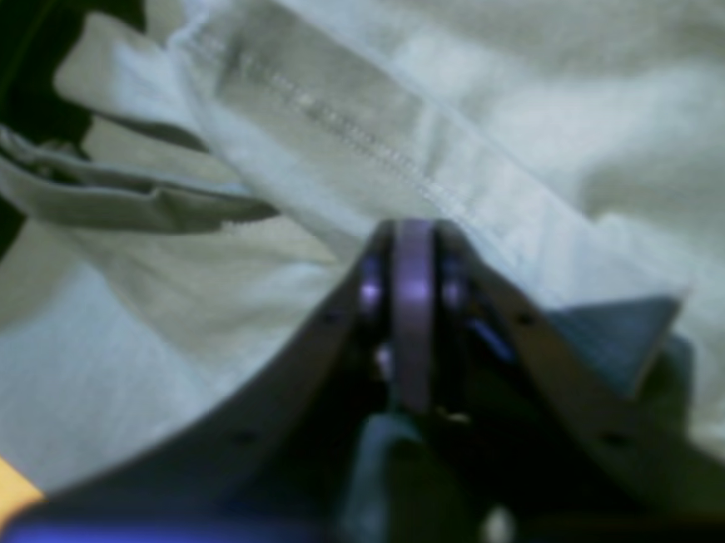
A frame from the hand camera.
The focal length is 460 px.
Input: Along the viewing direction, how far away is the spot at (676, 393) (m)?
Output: roughly 0.101 m
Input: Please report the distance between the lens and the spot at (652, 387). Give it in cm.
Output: roughly 10.3 cm
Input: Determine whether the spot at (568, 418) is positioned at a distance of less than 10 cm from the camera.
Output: yes
